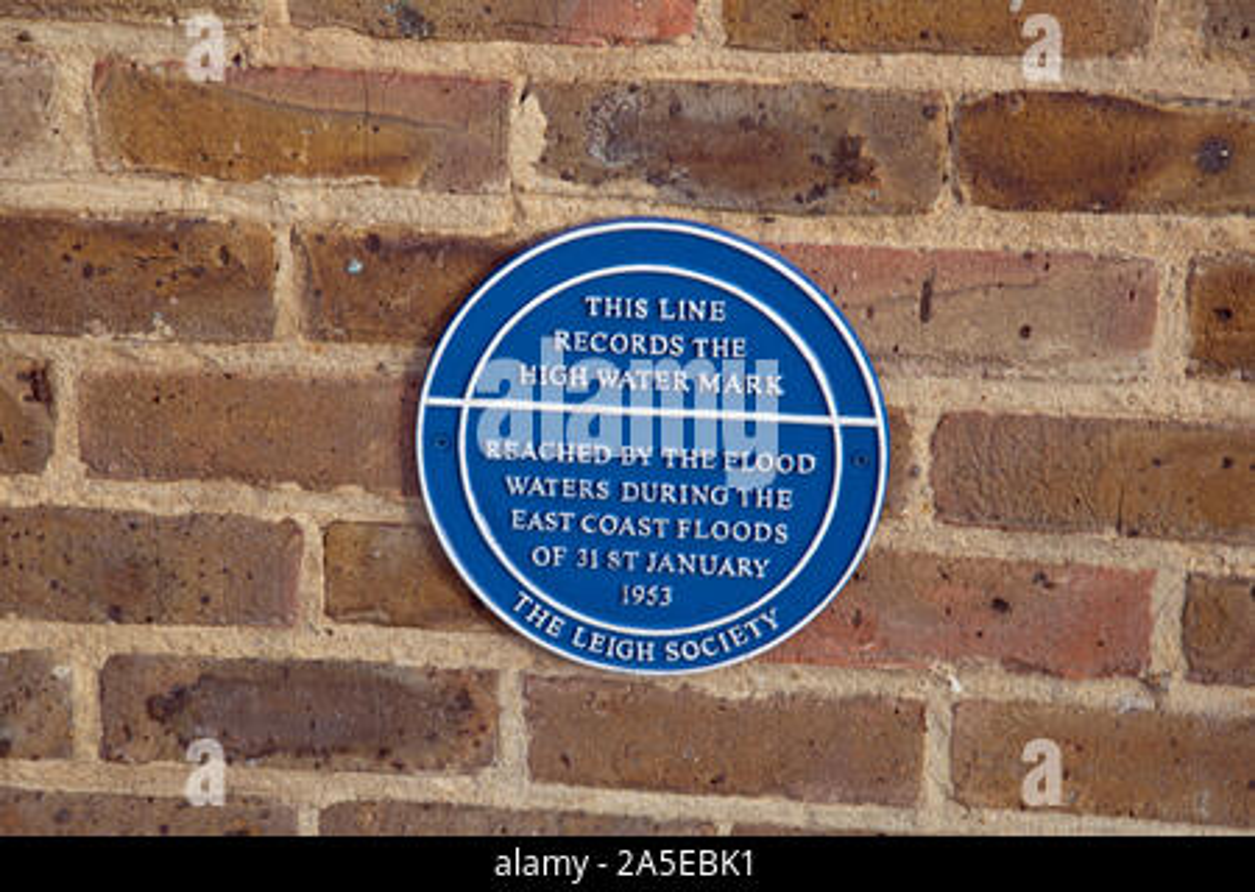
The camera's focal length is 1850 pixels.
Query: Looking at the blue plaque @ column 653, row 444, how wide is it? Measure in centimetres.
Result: 24.8 centimetres.
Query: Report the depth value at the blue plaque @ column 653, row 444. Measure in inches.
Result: 38.4 inches.
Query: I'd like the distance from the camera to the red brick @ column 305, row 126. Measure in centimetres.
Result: 96.7 centimetres.
